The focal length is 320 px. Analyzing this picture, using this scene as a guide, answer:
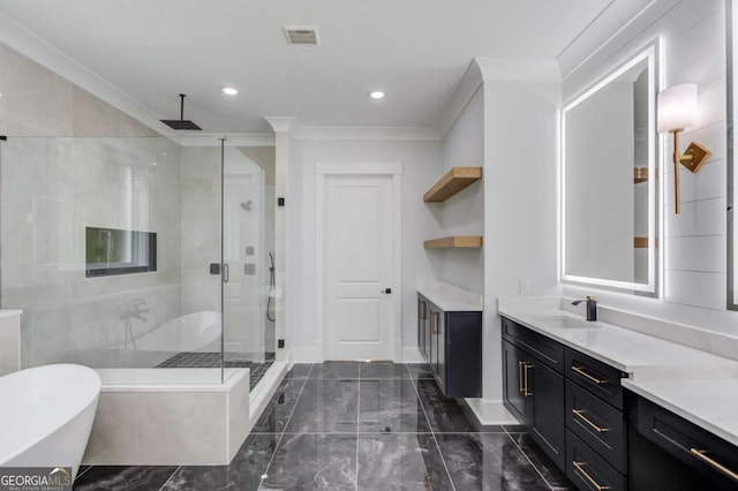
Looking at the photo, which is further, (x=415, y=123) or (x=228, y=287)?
(x=415, y=123)

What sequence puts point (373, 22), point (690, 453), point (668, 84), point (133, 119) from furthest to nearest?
point (133, 119) → point (373, 22) → point (668, 84) → point (690, 453)

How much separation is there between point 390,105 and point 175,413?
3060 millimetres

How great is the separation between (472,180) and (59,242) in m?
3.22

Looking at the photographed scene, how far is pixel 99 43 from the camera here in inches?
88.6

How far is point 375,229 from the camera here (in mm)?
3930

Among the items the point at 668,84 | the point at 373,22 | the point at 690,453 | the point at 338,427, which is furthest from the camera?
the point at 338,427

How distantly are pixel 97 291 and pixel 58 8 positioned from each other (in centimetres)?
194

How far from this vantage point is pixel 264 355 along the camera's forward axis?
11.3 ft

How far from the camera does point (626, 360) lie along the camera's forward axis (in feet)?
4.40

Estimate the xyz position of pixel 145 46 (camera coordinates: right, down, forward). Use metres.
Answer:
(-1.58, -1.41, 2.28)

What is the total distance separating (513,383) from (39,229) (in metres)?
3.54

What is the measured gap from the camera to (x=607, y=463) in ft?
4.60

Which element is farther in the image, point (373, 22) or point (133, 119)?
point (133, 119)

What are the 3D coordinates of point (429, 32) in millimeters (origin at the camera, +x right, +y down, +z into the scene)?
(403, -1415, 2146)

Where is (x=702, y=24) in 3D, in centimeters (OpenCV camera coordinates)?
(156, -103, 151)

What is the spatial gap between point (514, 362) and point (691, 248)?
3.97 ft

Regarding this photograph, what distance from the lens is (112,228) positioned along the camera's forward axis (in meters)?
2.73

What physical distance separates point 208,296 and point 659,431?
2.74 m

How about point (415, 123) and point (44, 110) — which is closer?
point (44, 110)

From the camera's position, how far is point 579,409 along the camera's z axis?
1.60 m

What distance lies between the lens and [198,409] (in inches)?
79.3

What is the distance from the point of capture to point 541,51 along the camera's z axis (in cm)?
238
